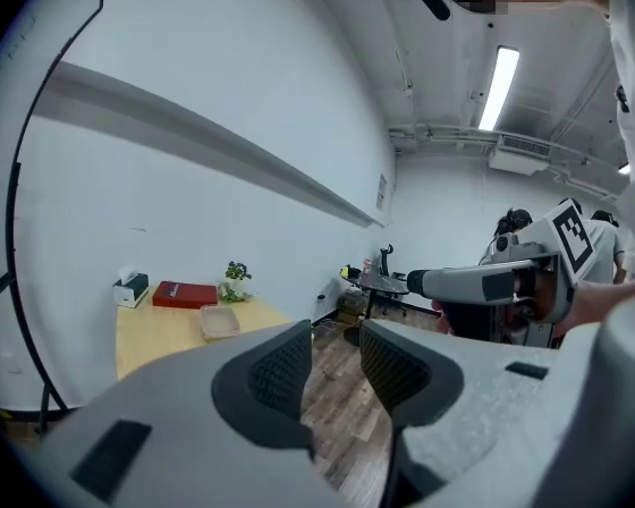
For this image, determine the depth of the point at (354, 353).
The estimated depth of the point at (354, 353) from the camera is 1.57 m.
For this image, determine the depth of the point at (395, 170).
The estimated depth of the point at (395, 170) from the camera is 3.03 m.
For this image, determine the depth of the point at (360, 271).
The estimated depth of the point at (360, 271) from the camera is 1.85 m.
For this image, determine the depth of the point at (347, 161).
The estimated depth of the point at (347, 161) from the camera is 1.48 m.
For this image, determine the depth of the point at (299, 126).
The estimated depth of the point at (299, 126) from the camera is 0.90 m.
